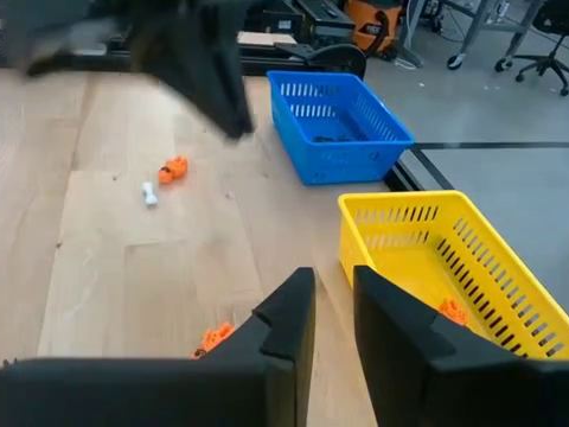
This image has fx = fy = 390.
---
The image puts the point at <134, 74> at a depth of 503 mm.
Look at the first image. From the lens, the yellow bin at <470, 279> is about 293 mm away.
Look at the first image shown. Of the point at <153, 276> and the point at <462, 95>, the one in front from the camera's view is the point at <153, 276>.
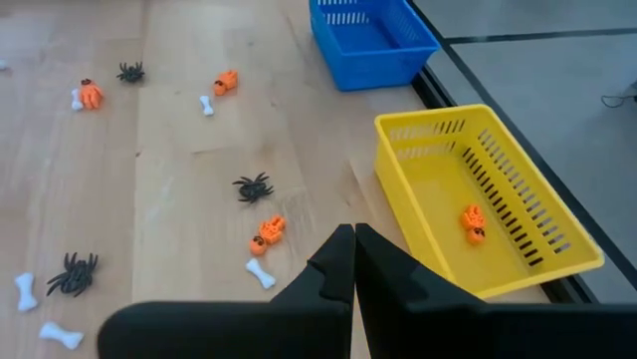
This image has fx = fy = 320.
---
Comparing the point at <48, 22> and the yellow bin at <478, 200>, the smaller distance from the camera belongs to the yellow bin at <478, 200>.
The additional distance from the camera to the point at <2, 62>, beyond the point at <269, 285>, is 95 mm.
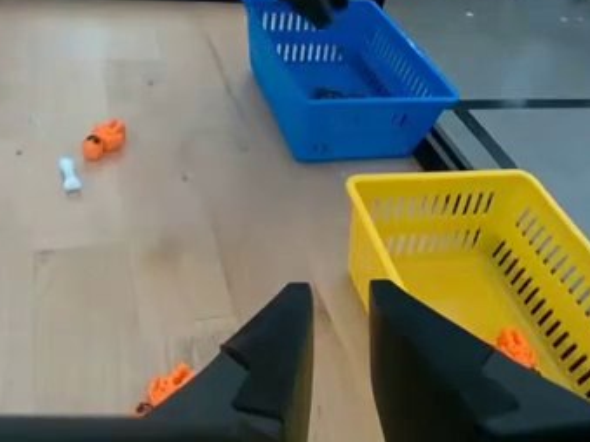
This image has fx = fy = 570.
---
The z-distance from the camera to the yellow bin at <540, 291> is 302 mm.
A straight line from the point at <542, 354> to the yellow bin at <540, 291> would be 32 mm long.
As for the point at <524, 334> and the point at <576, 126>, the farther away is the point at <576, 126>.
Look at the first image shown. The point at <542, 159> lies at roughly 2307 mm from the camera.
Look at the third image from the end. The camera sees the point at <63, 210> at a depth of 313 mm.
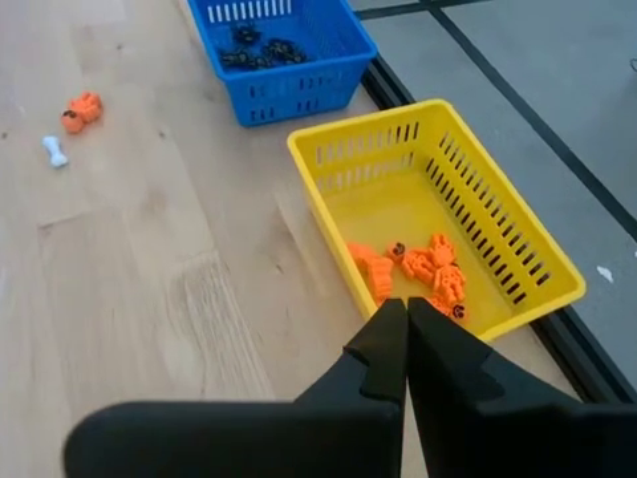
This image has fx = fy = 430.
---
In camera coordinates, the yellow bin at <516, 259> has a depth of 249 mm.
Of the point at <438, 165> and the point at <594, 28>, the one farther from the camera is the point at <594, 28>.
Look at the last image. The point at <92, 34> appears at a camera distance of 384 mm.
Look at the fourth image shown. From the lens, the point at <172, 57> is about 374 mm away.
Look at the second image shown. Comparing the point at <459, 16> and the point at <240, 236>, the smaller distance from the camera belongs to the point at <240, 236>.
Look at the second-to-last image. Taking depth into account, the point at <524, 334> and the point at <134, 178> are 239 mm apart.
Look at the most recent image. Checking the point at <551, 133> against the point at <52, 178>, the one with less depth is the point at <52, 178>.
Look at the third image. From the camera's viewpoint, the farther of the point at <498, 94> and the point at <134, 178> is the point at <498, 94>.
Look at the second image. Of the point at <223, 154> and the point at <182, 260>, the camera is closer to the point at <182, 260>.
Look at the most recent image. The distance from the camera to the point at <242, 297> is 264 mm.
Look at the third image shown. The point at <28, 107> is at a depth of 375 mm.
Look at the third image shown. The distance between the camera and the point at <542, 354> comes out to 294 mm.
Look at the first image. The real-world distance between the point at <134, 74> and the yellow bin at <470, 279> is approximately 461 mm.
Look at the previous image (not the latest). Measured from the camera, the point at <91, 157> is 345 mm away.
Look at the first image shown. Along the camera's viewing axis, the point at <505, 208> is 1869 mm out.
